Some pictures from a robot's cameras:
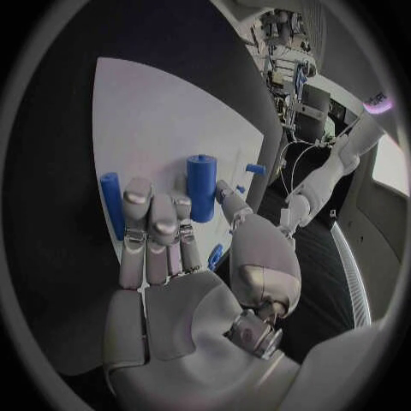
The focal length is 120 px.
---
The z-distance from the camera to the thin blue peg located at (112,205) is 7.6 centimeters.
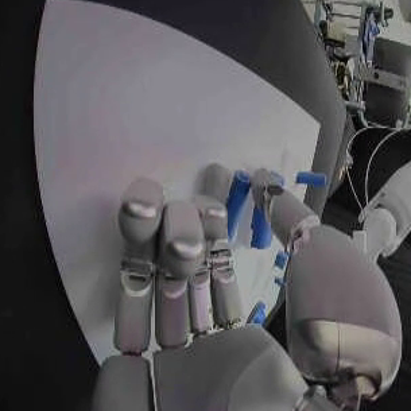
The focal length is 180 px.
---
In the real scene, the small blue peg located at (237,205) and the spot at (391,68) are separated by 140.2 centimeters, point to point.
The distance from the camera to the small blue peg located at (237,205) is 14.4 centimeters.
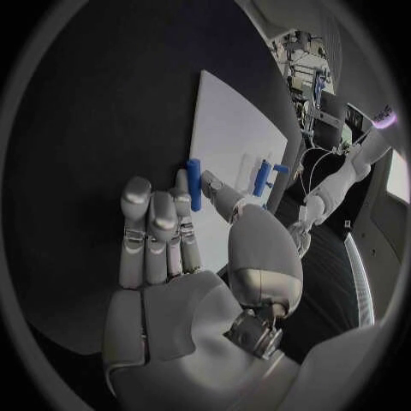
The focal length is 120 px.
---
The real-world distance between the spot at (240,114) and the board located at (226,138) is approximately 4.3 centimeters.
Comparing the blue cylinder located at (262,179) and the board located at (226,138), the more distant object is the blue cylinder.
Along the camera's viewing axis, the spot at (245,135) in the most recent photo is 17.6 centimeters out.
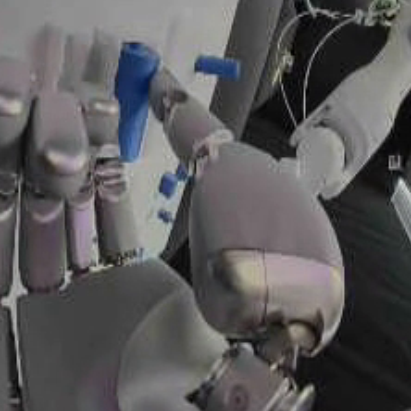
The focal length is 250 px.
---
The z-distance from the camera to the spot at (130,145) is 15.6 centimeters.
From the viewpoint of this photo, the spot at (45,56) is 9.9 centimeters away.
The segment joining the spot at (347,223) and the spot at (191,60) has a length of 193.2 centimeters.
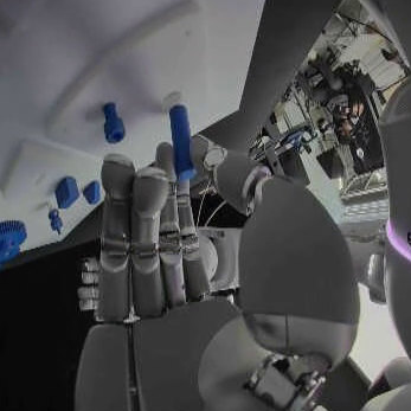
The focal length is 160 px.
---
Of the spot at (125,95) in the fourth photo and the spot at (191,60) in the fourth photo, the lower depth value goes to the spot at (125,95) in the fourth photo.
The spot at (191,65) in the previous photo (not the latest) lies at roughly 24.5 centimeters from the camera.
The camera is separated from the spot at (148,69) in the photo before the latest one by 13.2 centimeters.
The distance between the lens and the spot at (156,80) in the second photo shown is 9.5 centimeters.
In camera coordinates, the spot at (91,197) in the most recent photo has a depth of 15.5 centimeters.
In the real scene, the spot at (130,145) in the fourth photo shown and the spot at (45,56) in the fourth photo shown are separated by 7.1 centimeters, point to point.
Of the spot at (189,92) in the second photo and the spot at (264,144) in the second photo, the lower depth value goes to the spot at (189,92) in the second photo.
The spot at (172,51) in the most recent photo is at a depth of 8.3 centimeters.
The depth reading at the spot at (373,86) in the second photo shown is 76.1 centimeters.
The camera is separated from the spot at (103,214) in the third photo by 9.4 centimeters.
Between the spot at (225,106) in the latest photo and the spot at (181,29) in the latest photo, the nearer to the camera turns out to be the spot at (181,29) in the latest photo.
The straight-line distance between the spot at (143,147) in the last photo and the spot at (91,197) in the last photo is 7.6 centimeters.
